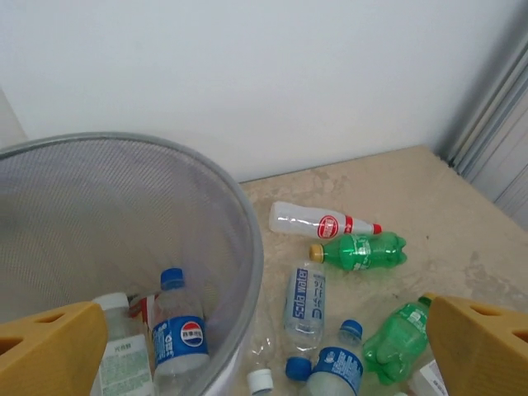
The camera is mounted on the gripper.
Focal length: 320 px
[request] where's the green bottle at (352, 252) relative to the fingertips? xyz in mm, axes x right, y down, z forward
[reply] (146, 55, 420)
